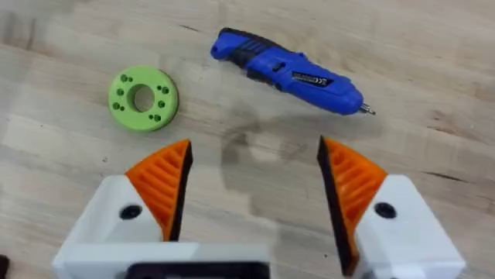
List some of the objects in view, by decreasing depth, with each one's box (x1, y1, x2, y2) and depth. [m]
1. green plastic ring: [108, 66, 179, 131]; 0.375 m
2. blue electric screwdriver: [211, 28, 376, 115]; 0.350 m

